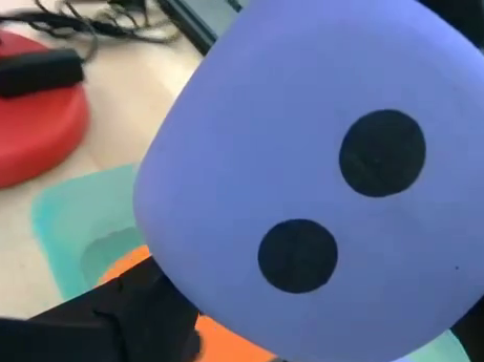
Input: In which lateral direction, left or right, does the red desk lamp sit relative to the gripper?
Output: Left.
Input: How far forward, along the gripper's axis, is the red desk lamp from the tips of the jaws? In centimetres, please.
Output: Roughly 13.9cm.
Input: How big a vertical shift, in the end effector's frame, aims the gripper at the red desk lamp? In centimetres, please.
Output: 0.8cm up.
